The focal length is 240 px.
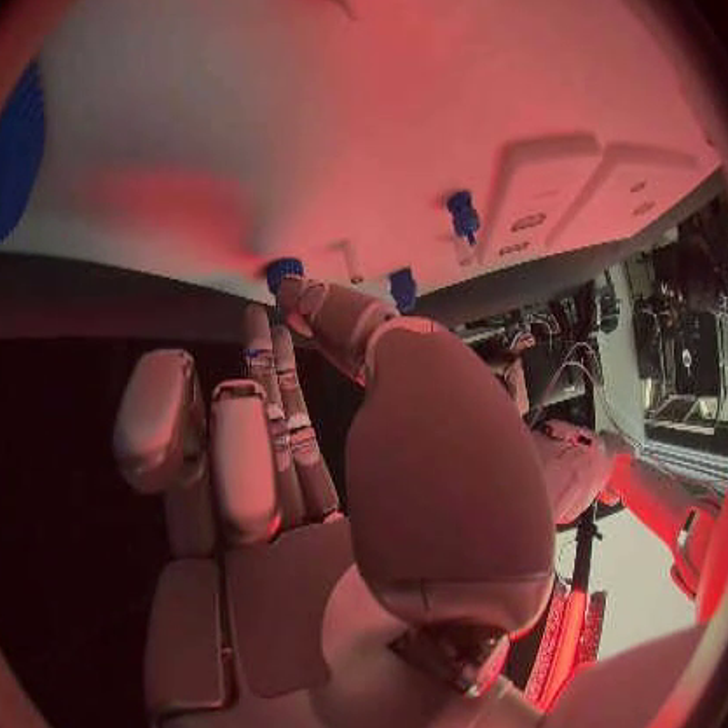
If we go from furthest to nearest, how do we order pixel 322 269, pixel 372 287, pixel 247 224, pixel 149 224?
pixel 372 287, pixel 322 269, pixel 247 224, pixel 149 224

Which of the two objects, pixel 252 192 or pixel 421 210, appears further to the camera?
pixel 421 210

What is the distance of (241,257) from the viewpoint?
0.108 meters

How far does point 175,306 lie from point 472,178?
185 mm

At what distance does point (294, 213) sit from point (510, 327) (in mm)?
1520

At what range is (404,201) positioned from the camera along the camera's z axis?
0.340 ft

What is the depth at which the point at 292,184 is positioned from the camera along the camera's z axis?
7.7cm

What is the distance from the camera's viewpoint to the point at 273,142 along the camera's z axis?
0.058 metres

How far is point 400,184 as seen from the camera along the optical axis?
9.2cm

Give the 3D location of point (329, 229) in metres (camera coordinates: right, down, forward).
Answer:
(-0.017, -0.054, 0.111)

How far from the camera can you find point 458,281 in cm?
24.1

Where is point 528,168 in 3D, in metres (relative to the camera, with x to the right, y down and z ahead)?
(0.073, -0.069, 0.077)

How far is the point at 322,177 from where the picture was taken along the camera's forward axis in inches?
3.08

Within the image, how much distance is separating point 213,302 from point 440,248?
164 mm

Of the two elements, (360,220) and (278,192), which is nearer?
(278,192)

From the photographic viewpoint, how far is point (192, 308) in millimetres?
139

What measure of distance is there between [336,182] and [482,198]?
0.261ft

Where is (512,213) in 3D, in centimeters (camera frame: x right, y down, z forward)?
(8.5, -6.9, 11.2)

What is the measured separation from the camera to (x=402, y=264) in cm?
17.3

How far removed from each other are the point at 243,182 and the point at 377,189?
55mm

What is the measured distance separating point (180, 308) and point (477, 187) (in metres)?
0.190

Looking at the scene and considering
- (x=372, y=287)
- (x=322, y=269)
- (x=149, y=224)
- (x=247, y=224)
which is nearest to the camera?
(x=149, y=224)
